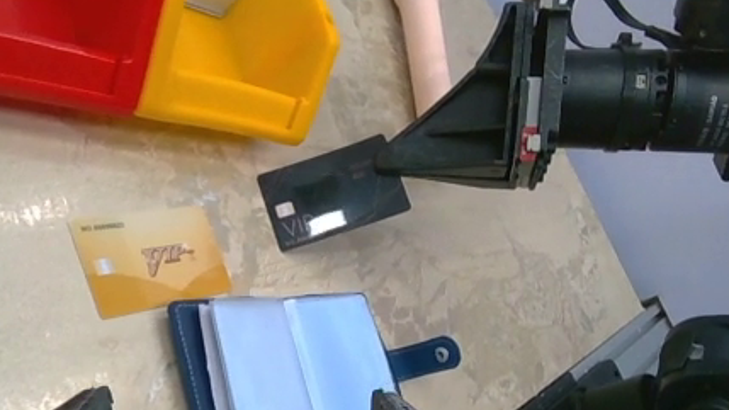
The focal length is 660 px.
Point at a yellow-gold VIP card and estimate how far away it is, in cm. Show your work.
Pixel: (146, 261)
Endpoints: (141, 212), (161, 305)
Size in the image = √((161 - 141)² + (305 - 212)²) = 95 px
Real size ≈ 5.2 cm
Distance from the camera = focal length × real size / size in the image = 660 × 5.2 / 95 = 36.1 cm
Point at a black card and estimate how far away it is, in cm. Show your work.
Pixel: (320, 198)
Endpoints: (268, 214), (386, 175)
Size in the image = √((386 - 268)² + (214 - 175)²) = 124 px
Real size ≈ 7.7 cm
Distance from the camera = focal length × real size / size in the image = 660 × 7.7 / 124 = 41.0 cm
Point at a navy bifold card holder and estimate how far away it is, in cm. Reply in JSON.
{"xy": [437, 354], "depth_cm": 41.6}
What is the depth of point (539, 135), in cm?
35.7
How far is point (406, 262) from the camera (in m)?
0.490
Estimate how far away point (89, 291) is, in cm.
31.8
